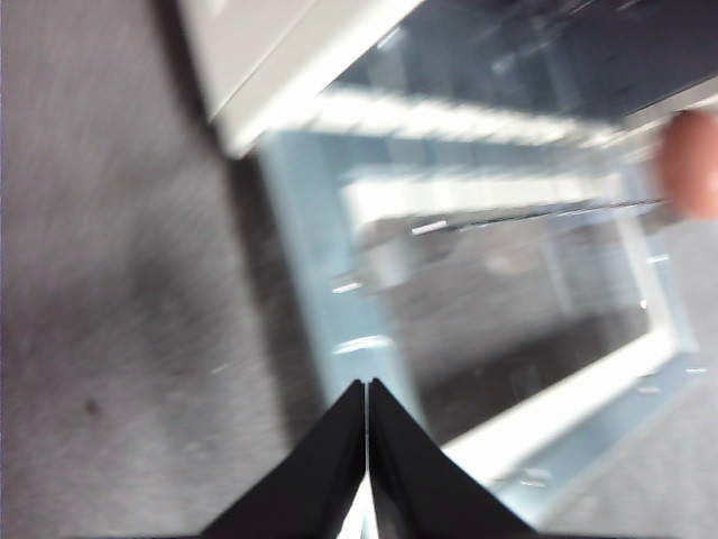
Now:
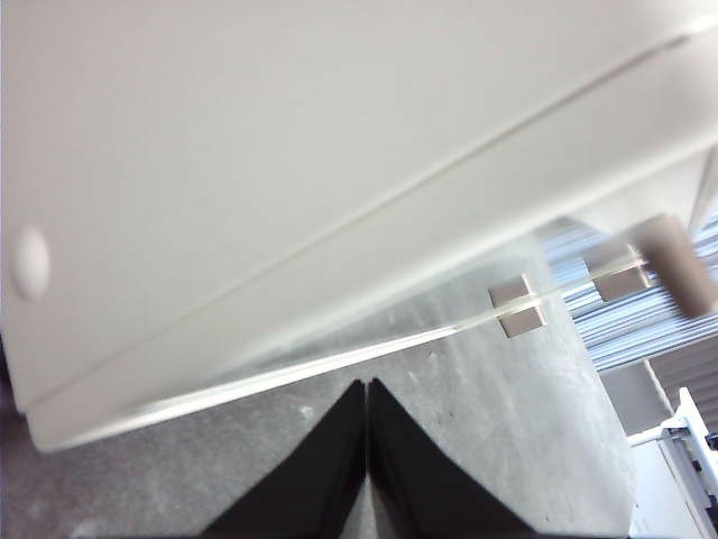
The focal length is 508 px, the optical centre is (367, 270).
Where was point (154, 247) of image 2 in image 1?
out of view
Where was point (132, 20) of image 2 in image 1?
out of view
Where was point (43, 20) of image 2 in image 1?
out of view
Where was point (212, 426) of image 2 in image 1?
hidden
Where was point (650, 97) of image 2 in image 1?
out of view
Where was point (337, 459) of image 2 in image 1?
on the gripper
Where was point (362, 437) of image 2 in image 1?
on the gripper
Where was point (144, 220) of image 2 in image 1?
out of view
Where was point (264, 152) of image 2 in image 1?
out of view
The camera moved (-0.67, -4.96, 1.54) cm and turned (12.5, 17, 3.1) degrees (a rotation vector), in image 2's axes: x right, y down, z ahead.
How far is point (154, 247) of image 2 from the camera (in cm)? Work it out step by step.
In image 1: out of view, so can't triangulate
Depth ≈ 11.2 cm
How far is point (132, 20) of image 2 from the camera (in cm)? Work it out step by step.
In image 1: out of view, so can't triangulate
Depth ≈ 11.4 cm
